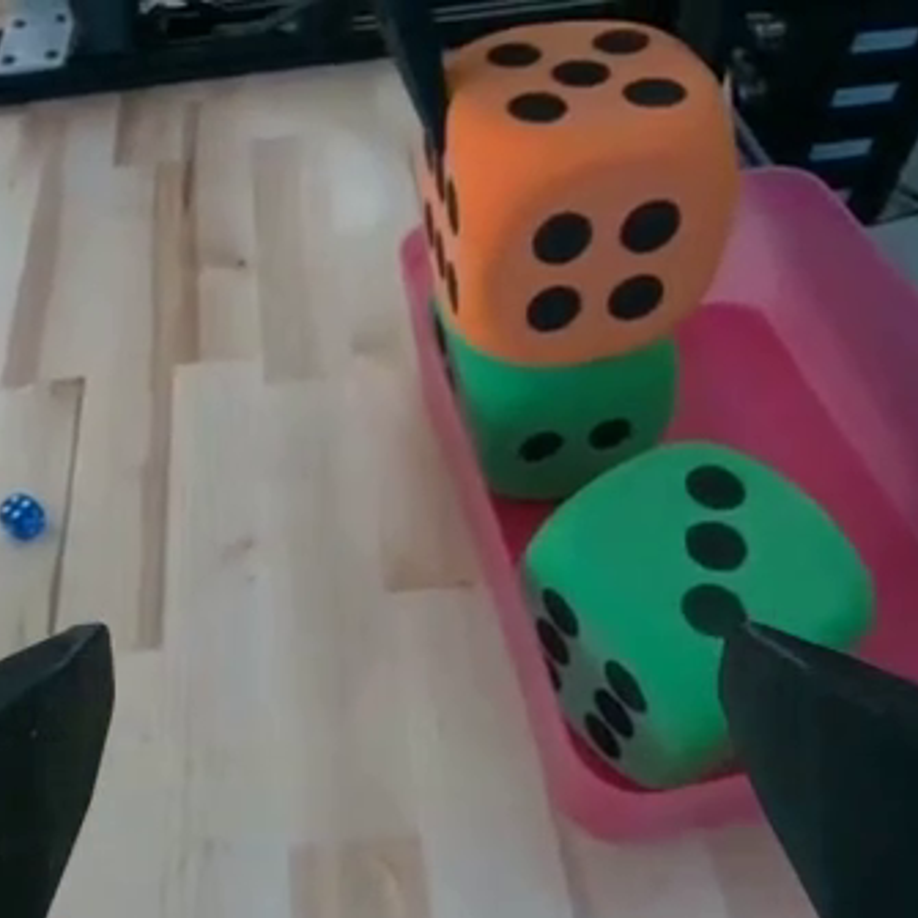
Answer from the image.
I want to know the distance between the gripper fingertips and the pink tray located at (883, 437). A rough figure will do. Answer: About 0.33 m
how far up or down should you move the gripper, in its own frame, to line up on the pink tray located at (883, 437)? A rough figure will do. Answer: 0.04 m down
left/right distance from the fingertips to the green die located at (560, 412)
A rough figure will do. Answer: 0.07 m right
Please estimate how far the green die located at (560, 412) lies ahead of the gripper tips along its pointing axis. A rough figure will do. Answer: About 0.22 m
